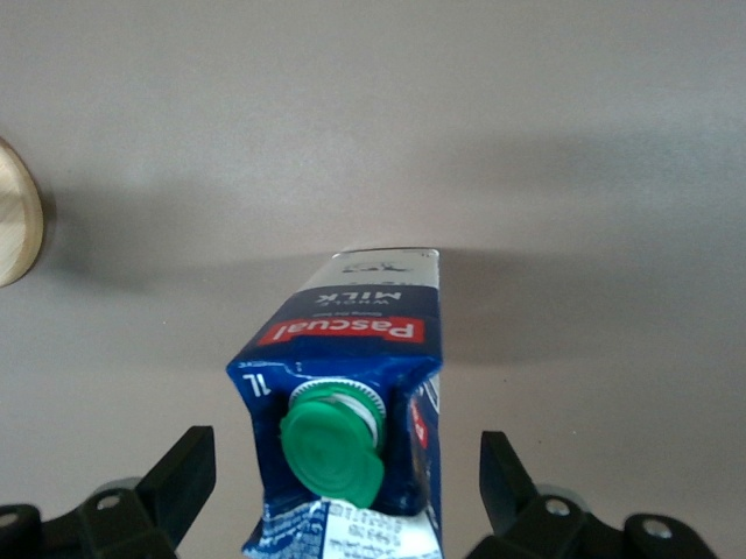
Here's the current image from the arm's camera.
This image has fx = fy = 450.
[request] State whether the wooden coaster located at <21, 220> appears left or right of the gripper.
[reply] Left
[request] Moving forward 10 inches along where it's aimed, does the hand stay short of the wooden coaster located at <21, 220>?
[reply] No
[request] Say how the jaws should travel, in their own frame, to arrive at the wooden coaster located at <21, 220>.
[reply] 10.0 inches to the left, 3.7 inches up, 6.9 inches forward
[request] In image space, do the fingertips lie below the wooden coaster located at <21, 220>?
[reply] Yes
